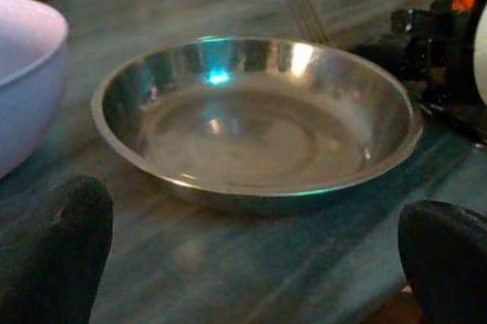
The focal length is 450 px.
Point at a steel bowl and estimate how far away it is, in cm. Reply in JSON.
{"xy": [254, 121], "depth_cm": 25.2}
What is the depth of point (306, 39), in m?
0.362
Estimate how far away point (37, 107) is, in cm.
17.6
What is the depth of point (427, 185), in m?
0.219
